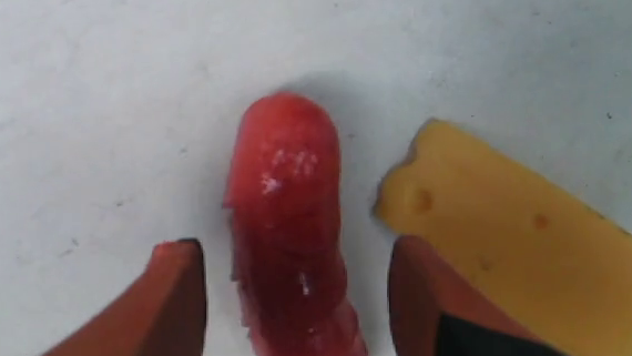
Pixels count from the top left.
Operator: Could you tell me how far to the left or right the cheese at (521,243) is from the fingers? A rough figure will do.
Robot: 5 cm right or so.
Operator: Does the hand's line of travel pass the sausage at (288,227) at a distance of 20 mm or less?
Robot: Yes.
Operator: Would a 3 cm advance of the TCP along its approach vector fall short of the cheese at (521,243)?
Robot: No.
